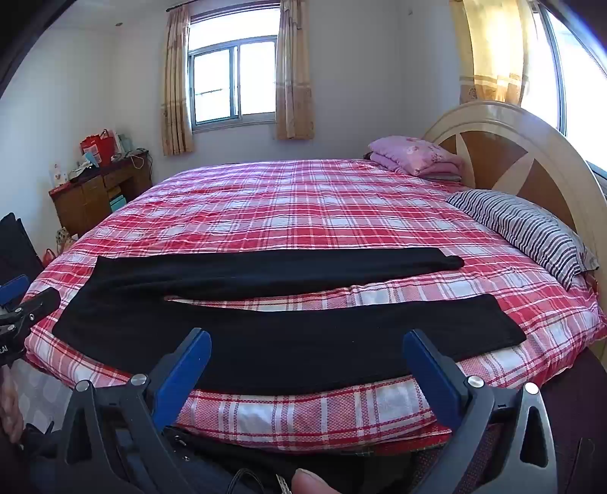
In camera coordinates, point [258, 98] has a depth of 1880 millimetres.
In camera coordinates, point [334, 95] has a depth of 1792 millimetres.
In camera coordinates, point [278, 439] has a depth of 202 millimetres.
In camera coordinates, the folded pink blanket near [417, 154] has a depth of 1035 millimetres.
